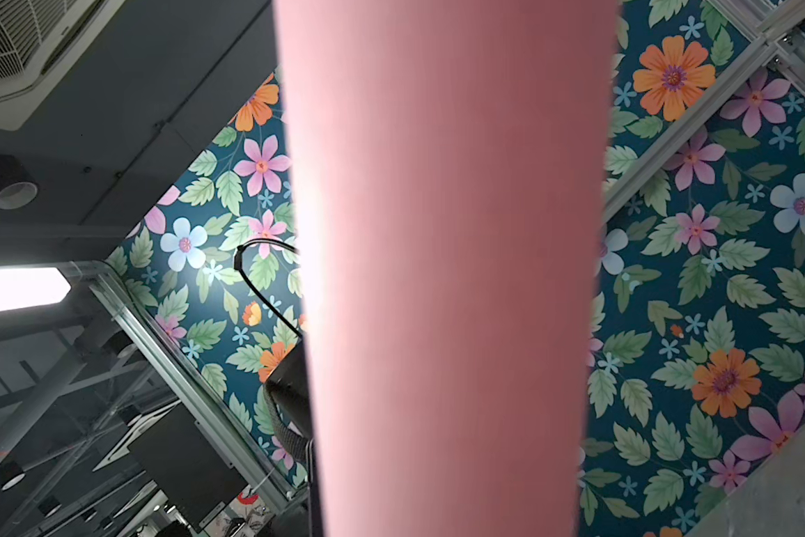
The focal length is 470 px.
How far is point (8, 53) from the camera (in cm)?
168.8
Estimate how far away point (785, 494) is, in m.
0.589
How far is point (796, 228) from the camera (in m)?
0.711
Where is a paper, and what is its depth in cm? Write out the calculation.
Position in the image: (448, 269)
Edges: (301, 252), (598, 252)
Span in the image = 598 − 301 = 297 px
True span ≈ 3.8 cm
Depth = focal length × true span ÷ span in the image = 470 × 3.8 ÷ 297 = 6.0 cm
